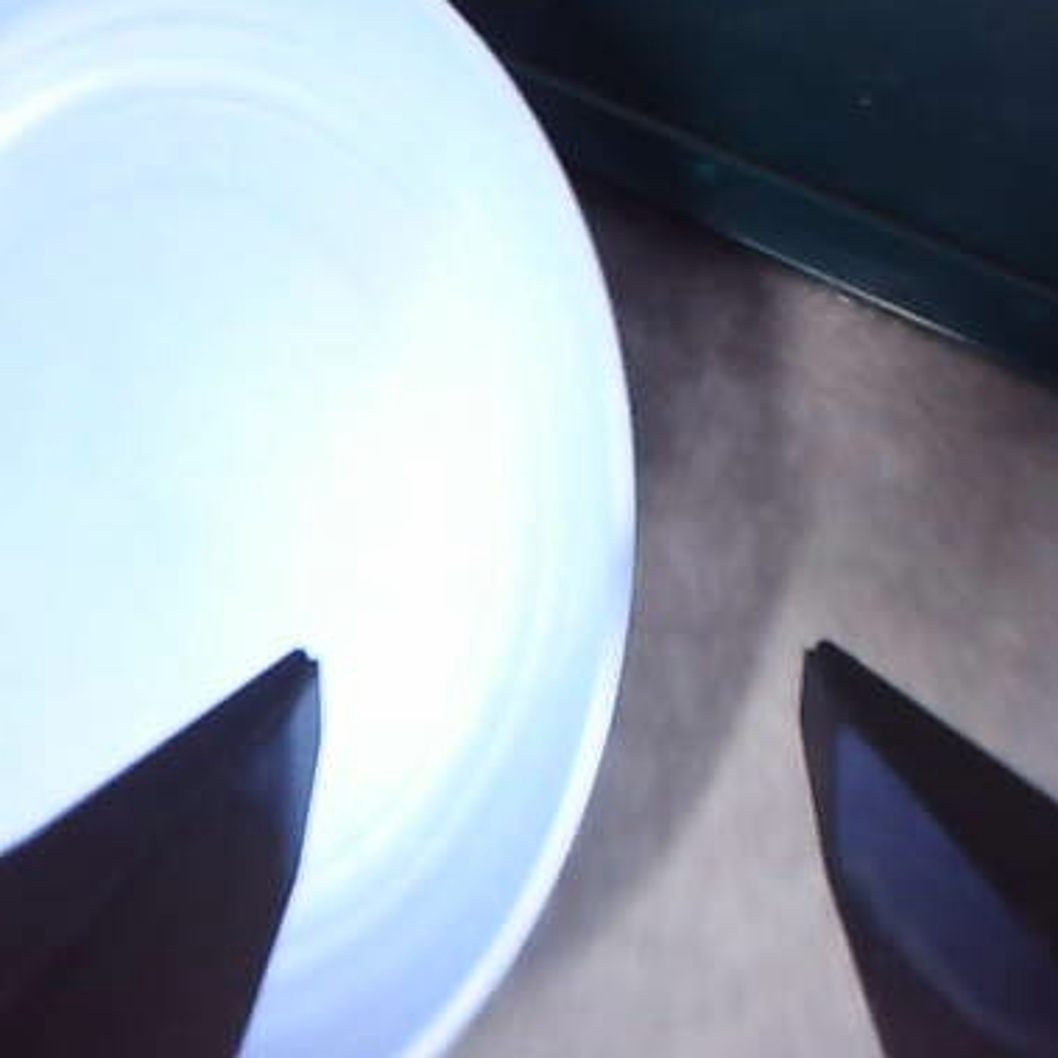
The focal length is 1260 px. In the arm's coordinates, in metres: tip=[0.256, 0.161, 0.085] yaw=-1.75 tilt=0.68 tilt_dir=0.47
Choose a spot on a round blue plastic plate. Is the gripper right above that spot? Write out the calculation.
Round blue plastic plate: at (65, 417)
Where the gripper would land: (752, 654)
Gap right in the picture ≈ -0.124 m
Gap up in the picture ≈ 0.039 m
Picture right, in the arm's axes = (cos(yaw), sin(yaw)) = (cos(-1.75), sin(-1.75)) = (-0.178, -0.984)
Picture up, in the arm's axes = (-sin(yaw), cos(yaw)) = (0.984, -0.178)
Move = gap right · picture right + gap up · picture up = -0.124 · (-0.178, -0.984) + 0.039 · (0.984, -0.178) = (0.060, 0.115) m
New position = tip + move = (0.256, 0.161) + (0.060, 0.115) = (0.316, 0.276) m
Length of the move = √(0.060² + 0.115²) = 0.130 m
Lined up (within 0.02 m)? 0.130 ≥ 0.02, so no
